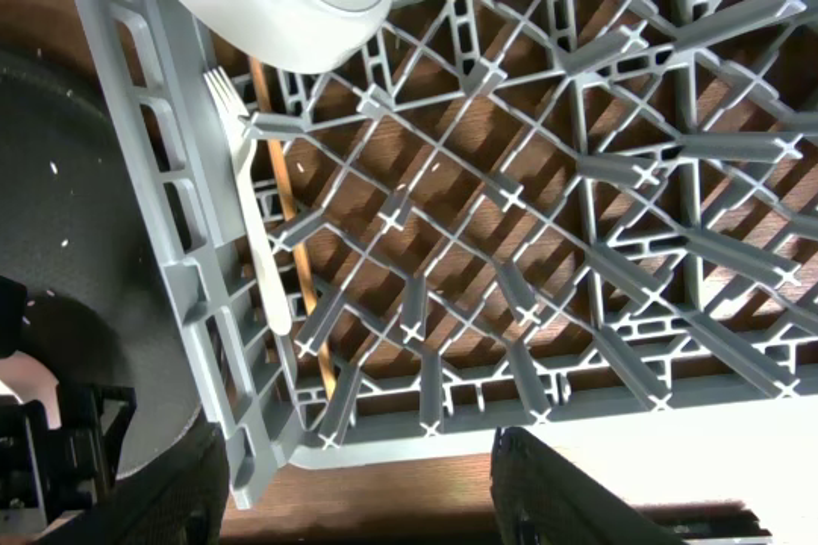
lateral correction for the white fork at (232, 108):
Left 7.5 cm.
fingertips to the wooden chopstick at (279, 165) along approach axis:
21.7 cm.
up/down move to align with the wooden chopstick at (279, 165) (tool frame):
Up 0.8 cm.
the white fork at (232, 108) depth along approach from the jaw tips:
22.3 cm.
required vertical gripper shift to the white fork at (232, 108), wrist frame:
Up 4.0 cm.
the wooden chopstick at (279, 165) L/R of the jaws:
Left.
